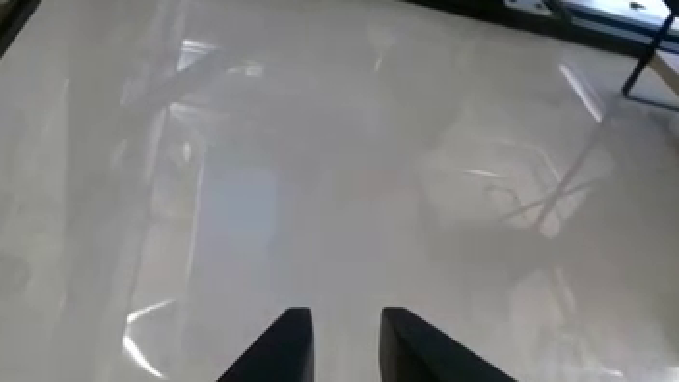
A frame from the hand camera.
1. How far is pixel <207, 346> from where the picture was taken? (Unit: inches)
I'd estimate 9.7 inches.
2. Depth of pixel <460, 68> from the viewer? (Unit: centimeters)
I'd estimate 53.0 centimeters.
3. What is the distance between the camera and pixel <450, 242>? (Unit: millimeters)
Maybe 346 millimeters.
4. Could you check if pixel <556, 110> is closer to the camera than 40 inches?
yes
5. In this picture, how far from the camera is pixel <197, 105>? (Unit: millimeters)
The camera is 381 millimeters from pixel <197, 105>.
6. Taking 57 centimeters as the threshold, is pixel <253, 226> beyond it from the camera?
no
